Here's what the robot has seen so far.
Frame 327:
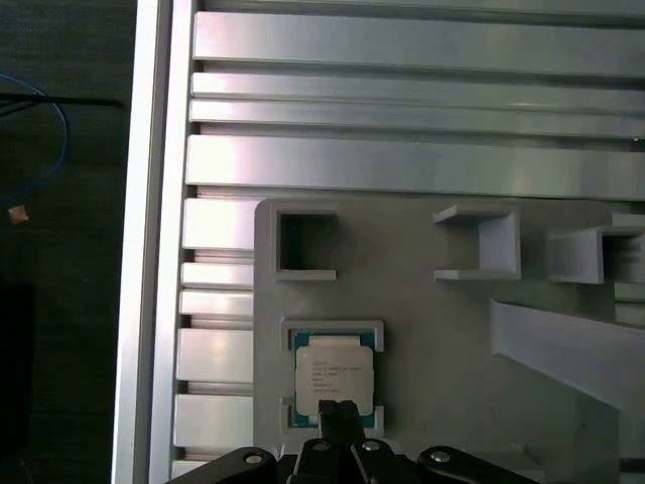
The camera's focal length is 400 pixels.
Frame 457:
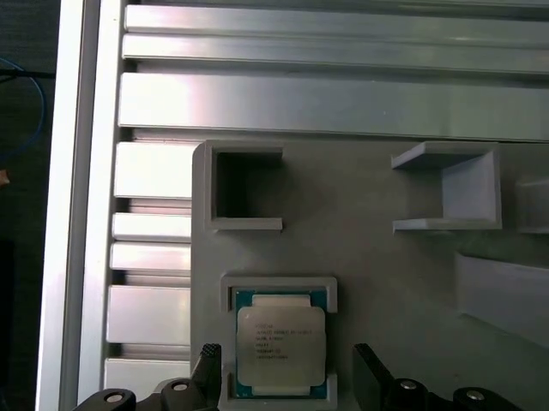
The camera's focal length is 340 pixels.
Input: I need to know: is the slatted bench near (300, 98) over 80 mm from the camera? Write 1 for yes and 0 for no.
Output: 1
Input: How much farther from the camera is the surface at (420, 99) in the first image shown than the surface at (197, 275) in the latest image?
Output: 70 mm
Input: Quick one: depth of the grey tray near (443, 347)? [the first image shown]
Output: 237 mm
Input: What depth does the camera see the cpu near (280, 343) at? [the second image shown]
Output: 164 mm
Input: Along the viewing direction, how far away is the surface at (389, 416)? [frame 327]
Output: 235 mm
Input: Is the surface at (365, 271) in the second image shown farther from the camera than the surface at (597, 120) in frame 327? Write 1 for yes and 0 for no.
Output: 0
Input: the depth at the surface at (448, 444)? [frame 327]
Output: 235 mm
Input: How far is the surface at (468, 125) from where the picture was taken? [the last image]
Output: 190 mm
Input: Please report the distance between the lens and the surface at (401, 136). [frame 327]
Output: 250 mm
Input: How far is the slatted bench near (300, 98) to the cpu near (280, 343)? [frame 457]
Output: 131 mm
